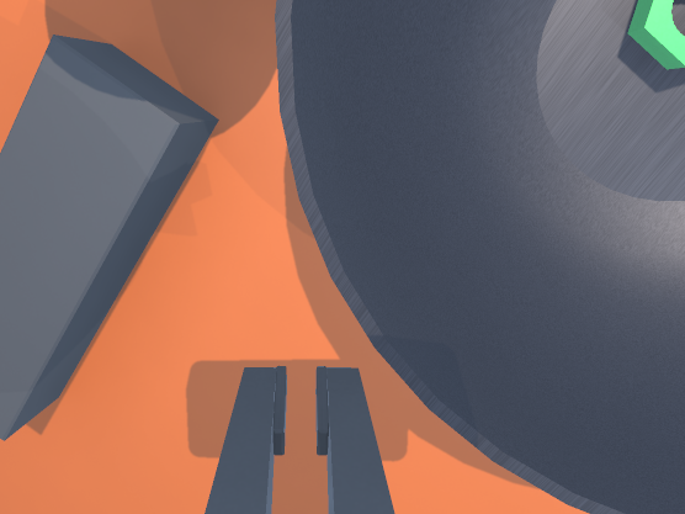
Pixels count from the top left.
(1) Checking: how far is the block near x=57, y=231 from my camera right now, in centimeters? Just the number.
Solution: 17.3
(2) Can you see whether the spot at x=57, y=491 or the bowl near x=539, y=194 is farther from the camera?
Solution: spot at x=57, y=491
(3) Is the spot at x=502, y=257 at a shallower depth than the spot at x=221, y=365? True or false?
Solution: True
(4) Work out how far the spot at x=562, y=74 is from the camera's viewpoint. Report lengths in centimeters. Just the number.
Solution: 16.6
